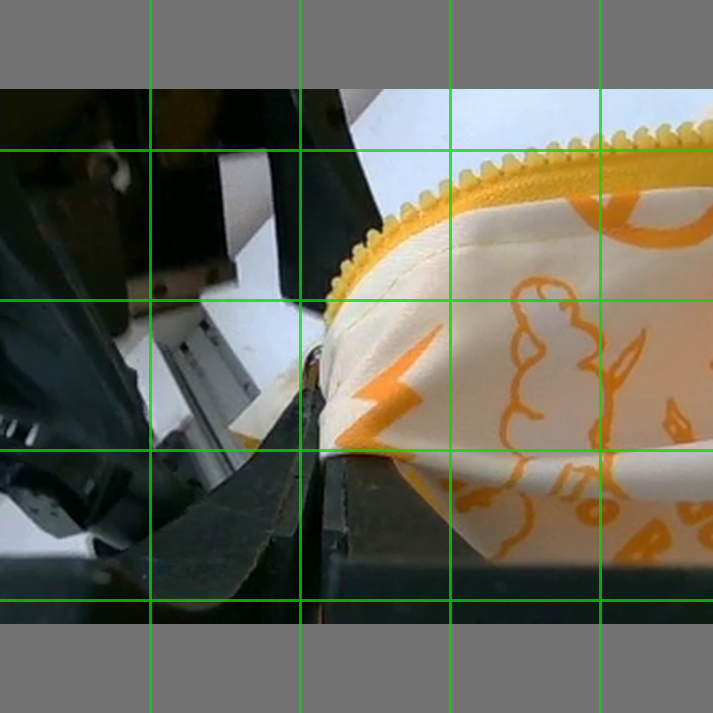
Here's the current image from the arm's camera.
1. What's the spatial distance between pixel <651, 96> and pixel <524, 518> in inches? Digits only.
18.5
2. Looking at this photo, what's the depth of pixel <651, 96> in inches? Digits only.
20.5
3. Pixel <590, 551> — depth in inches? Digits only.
5.0
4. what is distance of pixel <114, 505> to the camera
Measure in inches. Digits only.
21.7
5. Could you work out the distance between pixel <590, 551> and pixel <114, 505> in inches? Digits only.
18.4
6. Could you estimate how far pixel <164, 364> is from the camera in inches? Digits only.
30.9
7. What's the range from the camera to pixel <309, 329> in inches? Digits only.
25.5
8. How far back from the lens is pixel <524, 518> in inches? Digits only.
4.8
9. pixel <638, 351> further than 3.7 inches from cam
Yes.
